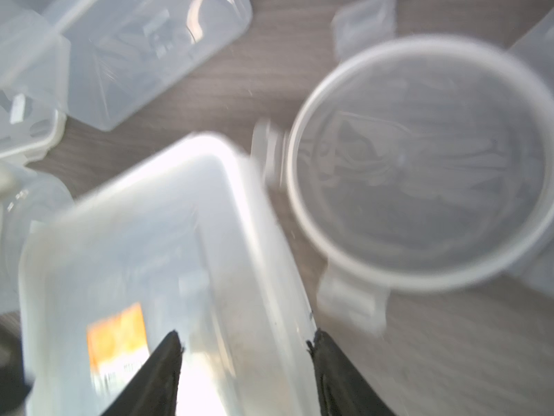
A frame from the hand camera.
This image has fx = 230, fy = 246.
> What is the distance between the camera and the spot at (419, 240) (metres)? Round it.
around 0.16 metres
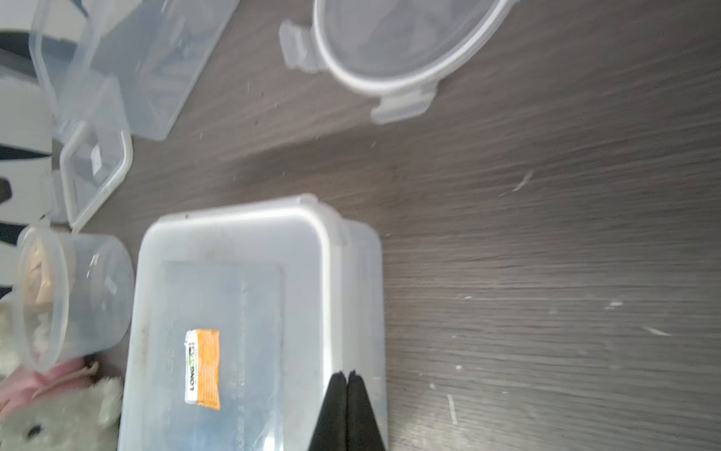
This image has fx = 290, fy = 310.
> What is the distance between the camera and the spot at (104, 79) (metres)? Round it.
around 0.26 metres
